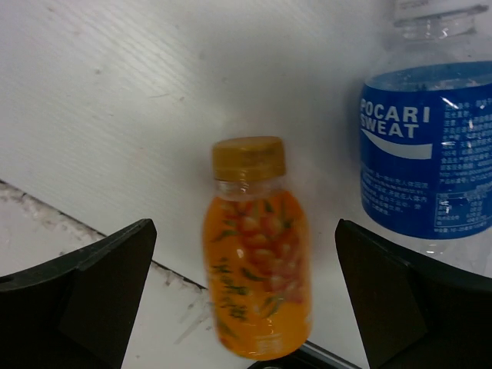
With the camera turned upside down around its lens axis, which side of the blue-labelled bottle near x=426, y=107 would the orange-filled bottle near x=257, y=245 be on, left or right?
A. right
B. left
A.

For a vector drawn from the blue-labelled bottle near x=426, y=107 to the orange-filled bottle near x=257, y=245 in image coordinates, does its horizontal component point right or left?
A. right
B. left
B.

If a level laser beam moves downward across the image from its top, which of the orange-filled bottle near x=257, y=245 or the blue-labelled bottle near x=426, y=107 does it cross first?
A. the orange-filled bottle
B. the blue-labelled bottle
B.

